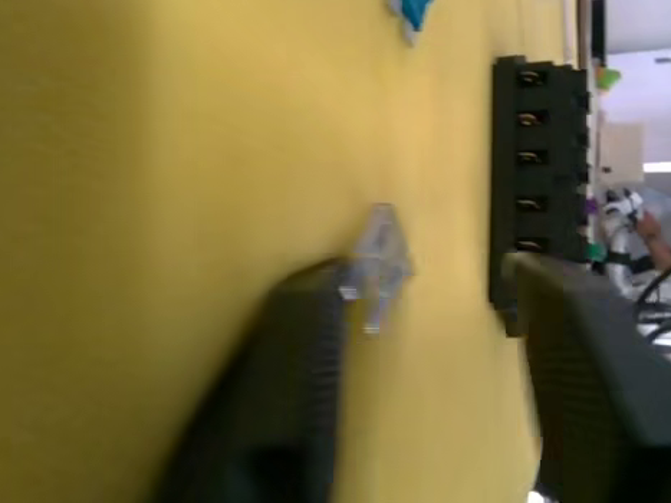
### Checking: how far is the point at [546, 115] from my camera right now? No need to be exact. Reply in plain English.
From where the picture was taken, the point at [546, 115] is about 20cm away.

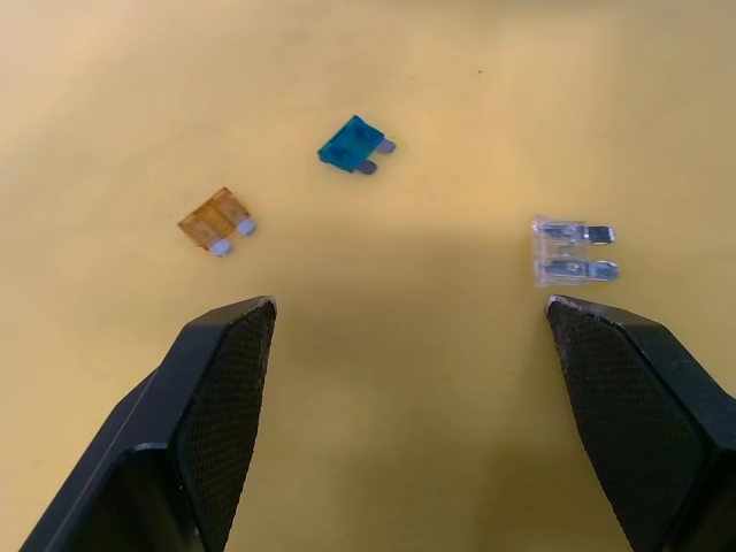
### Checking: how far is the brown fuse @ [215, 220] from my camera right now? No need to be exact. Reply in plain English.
From where the picture was taken, the brown fuse @ [215, 220] is about 14cm away.

